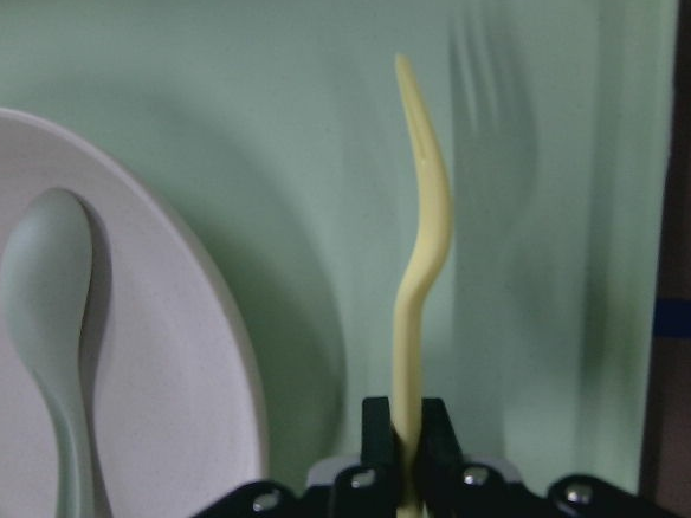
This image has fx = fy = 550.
Question: How far do I need to slide sideways to line up with the plate at (160, 342)? Reply in plain English.
Answer: That's 80 mm left.

Question: How far is the fork at (421, 247) from the fingertips, broken down into sideways, up-down and forward-back? Reply in plain English.
Answer: That's 4 mm right, 56 mm up and 9 mm back.

Question: Estimate how far from the lens the plate at (160, 342) is. Reply in plain English.
Answer: That's 186 mm.

Question: What vertical jog, in the tool frame, puts the fingertips in line with the plate at (160, 342)? Reply in plain English.
Answer: That's 19 mm up, gripper frame.

